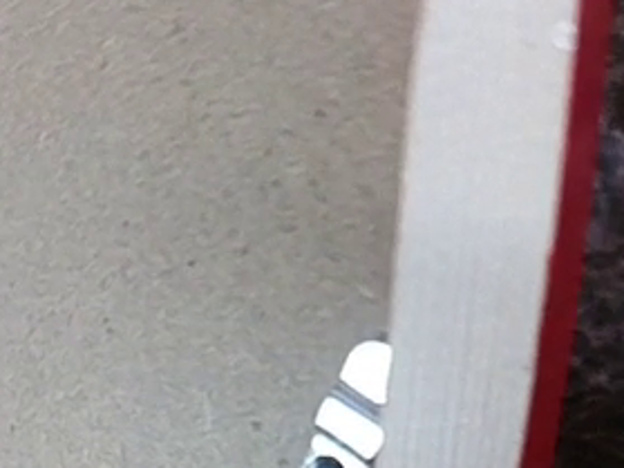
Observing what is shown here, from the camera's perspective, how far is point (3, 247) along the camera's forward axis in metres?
0.116

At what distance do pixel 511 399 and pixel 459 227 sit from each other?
1.7 cm

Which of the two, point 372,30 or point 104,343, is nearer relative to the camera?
point 372,30

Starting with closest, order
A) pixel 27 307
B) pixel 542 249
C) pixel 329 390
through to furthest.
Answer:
pixel 542 249 → pixel 329 390 → pixel 27 307

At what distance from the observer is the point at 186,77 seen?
0.316 feet

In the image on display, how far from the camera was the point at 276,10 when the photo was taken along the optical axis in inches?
3.52

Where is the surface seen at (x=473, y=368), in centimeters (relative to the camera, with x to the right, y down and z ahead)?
(1.6, 1.3, 7.3)

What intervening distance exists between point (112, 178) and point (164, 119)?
12mm

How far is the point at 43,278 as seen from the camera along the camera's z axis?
0.112m

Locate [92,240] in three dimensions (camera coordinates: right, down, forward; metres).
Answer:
(-0.031, 0.001, 0.106)

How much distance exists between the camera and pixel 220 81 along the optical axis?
0.308 ft

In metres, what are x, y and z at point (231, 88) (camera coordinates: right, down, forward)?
(-0.010, -0.018, 0.093)

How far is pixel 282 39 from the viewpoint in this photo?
0.089m

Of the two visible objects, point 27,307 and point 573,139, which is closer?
point 573,139

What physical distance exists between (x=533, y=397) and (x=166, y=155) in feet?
0.181

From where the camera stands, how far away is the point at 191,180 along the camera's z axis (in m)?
0.097

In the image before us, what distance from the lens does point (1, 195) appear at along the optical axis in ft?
0.378

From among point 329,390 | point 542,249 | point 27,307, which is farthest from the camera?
point 27,307

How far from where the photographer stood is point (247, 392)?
9.6 centimetres

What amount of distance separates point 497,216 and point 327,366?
31mm

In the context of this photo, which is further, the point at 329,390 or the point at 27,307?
the point at 27,307

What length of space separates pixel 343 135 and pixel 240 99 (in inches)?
0.58

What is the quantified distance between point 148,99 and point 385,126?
0.112 feet
